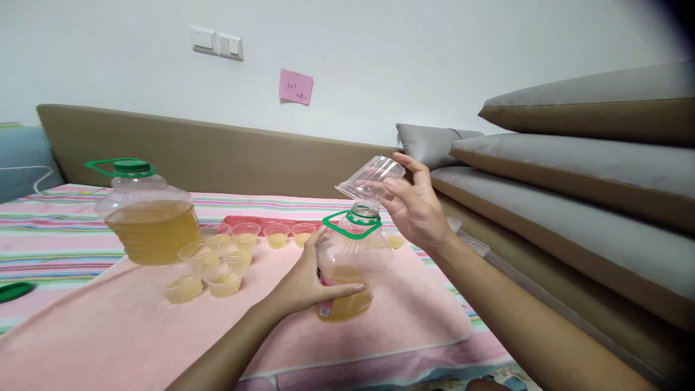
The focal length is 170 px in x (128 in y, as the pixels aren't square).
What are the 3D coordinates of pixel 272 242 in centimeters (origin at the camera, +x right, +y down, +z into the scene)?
(-19.1, 17.2, 48.8)

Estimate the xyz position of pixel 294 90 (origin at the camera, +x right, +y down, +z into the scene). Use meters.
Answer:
(-0.205, -0.624, 0.775)

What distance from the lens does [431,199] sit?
0.669 ft

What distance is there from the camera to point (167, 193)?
342 millimetres

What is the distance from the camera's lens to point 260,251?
0.482 metres

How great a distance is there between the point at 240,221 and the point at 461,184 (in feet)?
2.595

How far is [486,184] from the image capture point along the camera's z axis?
0.583m

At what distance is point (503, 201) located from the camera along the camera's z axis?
0.507m

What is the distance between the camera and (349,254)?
244mm

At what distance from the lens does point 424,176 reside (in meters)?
0.216

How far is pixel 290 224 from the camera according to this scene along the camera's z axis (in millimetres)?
601

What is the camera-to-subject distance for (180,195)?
1.198ft

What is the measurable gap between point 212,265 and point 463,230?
2.472 feet

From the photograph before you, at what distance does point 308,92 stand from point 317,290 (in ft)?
3.228

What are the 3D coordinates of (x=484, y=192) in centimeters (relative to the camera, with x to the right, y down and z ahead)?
(47.3, -1.6, 57.2)
